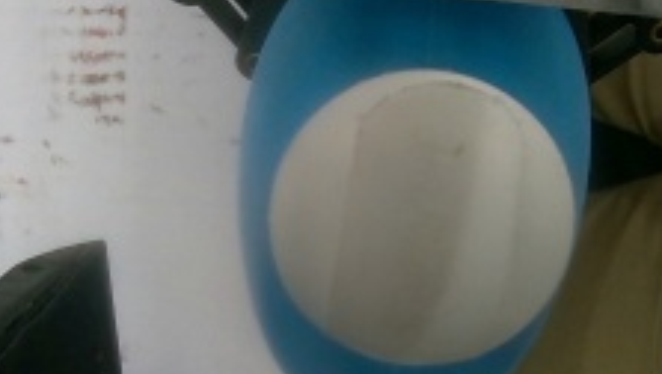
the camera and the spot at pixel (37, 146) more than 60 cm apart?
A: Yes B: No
B
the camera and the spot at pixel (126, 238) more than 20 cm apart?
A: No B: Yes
B
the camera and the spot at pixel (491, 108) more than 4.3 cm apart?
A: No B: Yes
B
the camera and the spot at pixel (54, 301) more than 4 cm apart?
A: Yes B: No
A
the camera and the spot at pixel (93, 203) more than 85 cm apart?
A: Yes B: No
B
